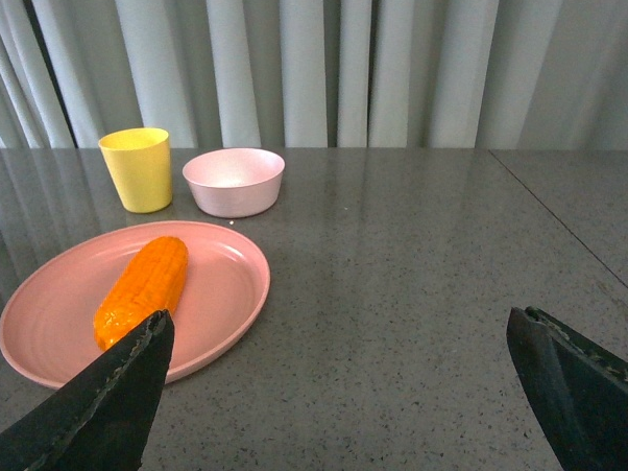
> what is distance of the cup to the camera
46.0 cm
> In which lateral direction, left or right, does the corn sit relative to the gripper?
left
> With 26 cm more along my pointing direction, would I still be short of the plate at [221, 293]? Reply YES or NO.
NO
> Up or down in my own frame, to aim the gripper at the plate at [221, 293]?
down
